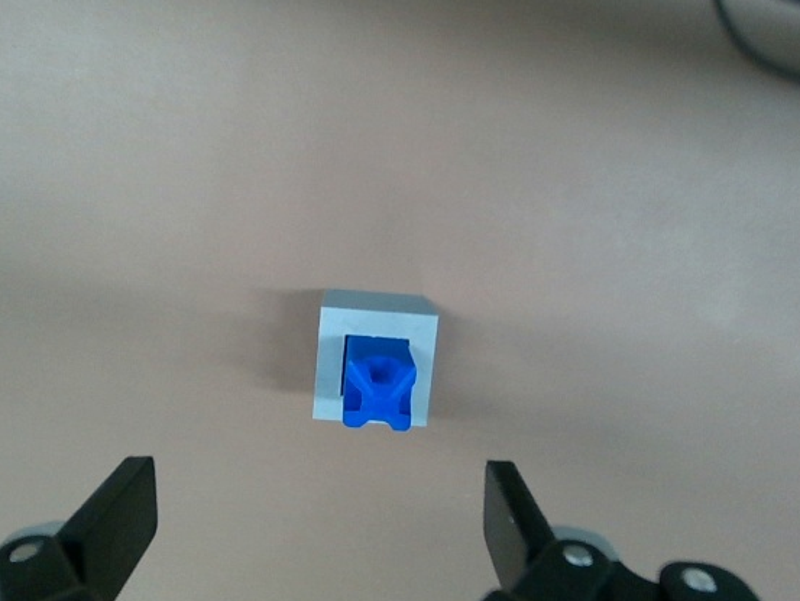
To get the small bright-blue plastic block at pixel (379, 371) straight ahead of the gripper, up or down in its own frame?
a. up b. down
b
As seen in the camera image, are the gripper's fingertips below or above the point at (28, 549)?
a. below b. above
b
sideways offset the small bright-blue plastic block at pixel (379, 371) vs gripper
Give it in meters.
Right: 0.018 m.
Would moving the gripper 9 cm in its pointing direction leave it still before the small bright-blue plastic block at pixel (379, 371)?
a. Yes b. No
a
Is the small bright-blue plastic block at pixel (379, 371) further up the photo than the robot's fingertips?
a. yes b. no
a
